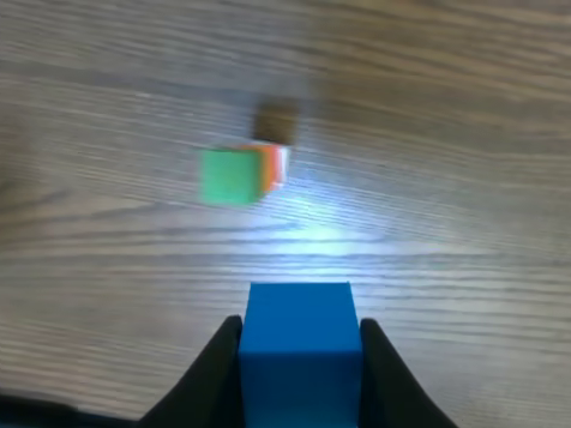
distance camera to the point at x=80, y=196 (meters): 0.315
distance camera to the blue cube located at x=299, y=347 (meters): 0.079
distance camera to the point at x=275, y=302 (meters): 0.092
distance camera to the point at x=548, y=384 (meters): 0.301
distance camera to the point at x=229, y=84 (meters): 0.284
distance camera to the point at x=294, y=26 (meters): 0.271
